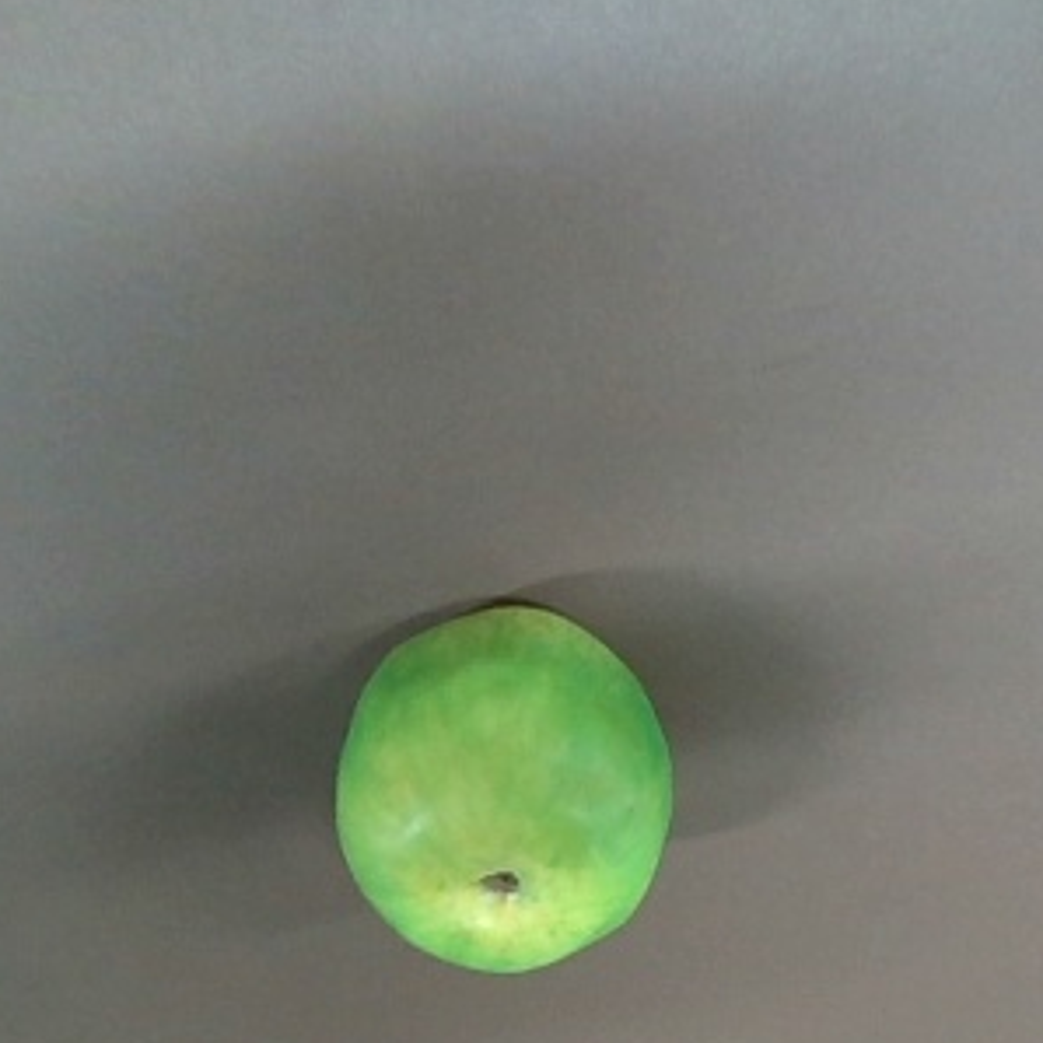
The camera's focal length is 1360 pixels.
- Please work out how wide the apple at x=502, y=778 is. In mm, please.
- I'd say 74 millimetres.
